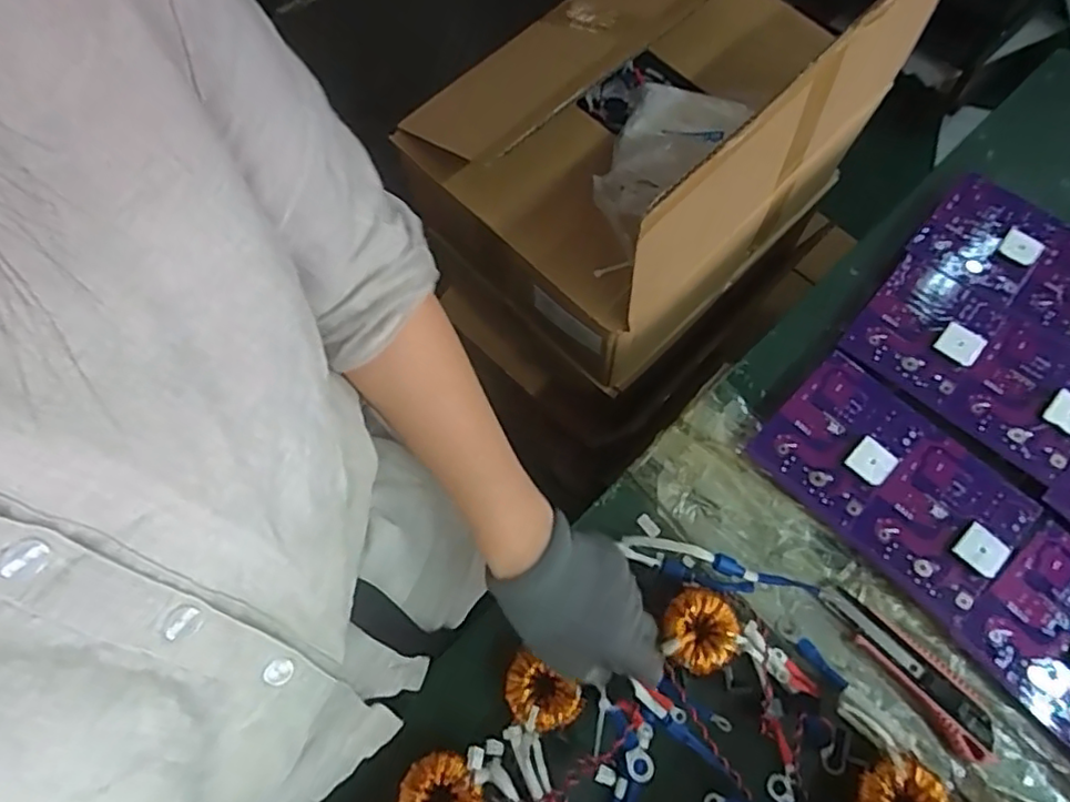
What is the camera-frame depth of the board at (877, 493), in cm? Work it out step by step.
Opposite edges: (783, 402), (998, 574)
Real size across the view ≈ 22.6 cm
Size in pixels = √((998 − 783)² + (574 − 402)²) = 275 px
Focal length ≈ 650 px
Distance from the camera = focal length × real size / size in pixels = 650 × 22.6 / 275 = 53.4 cm
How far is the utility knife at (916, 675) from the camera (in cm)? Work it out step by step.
Opposite edges: (829, 585), (985, 761)
Real size across the view ≈ 17.9 cm
Size in pixels = √((985 − 829)² + (761 − 585)²) = 235 px
Distance from the camera = focal length × real size / size in pixels = 650 × 17.9 / 235 = 49.5 cm
